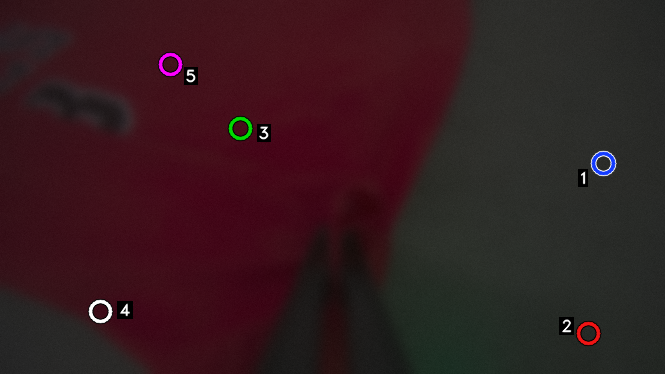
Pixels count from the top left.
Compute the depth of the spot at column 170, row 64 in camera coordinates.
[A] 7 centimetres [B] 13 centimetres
[B]
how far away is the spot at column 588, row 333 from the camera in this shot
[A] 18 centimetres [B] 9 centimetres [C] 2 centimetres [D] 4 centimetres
[B]
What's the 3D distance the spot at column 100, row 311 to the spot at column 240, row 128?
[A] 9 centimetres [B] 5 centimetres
[A]
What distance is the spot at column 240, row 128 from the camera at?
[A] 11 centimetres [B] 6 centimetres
[A]
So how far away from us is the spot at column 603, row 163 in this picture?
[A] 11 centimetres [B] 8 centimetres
[A]
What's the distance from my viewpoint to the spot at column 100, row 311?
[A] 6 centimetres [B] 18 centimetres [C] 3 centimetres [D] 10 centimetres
[D]
